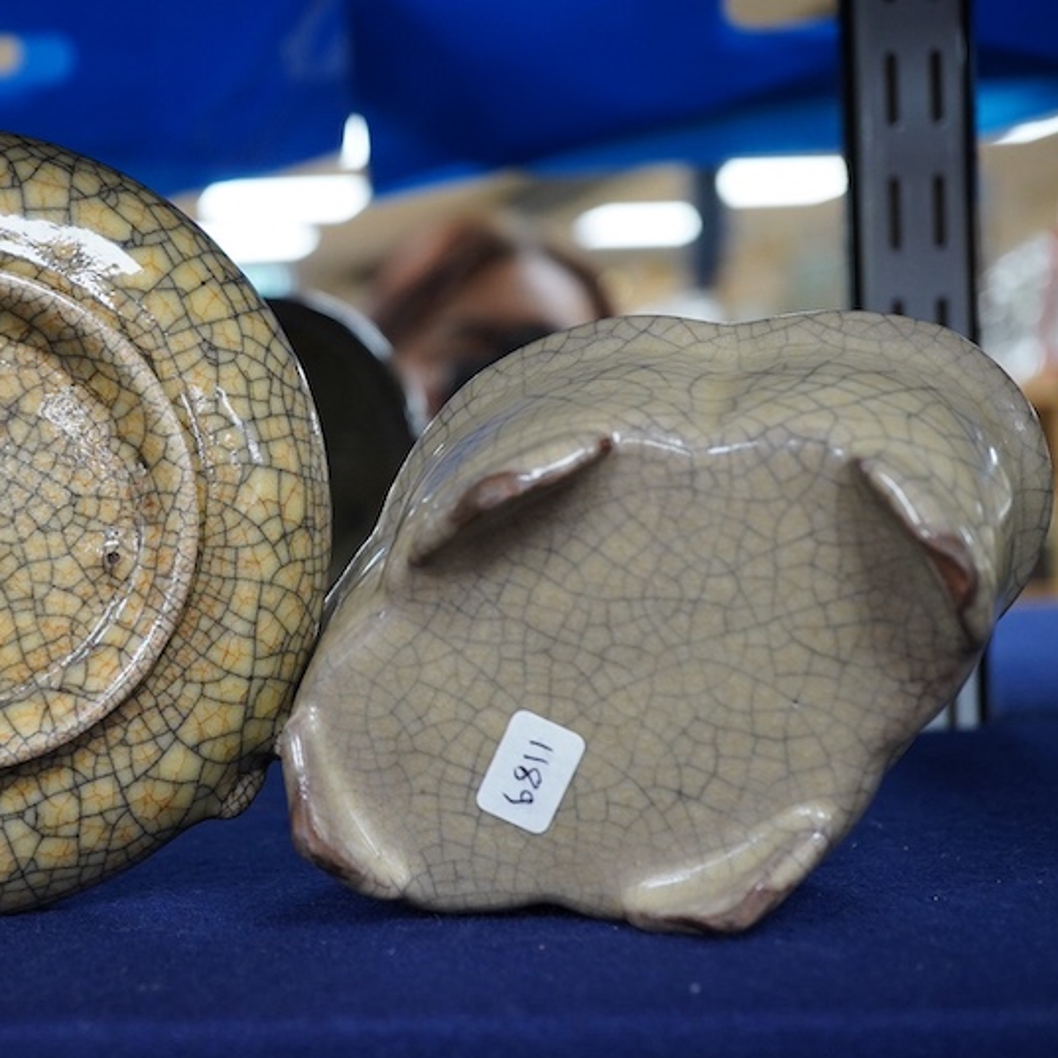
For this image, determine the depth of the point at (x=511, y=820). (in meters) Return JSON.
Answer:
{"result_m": 0.457}
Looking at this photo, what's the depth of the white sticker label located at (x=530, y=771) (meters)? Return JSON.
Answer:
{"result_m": 0.455}
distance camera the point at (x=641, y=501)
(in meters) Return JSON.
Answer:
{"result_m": 0.445}
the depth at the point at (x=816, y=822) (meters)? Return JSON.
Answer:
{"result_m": 0.442}
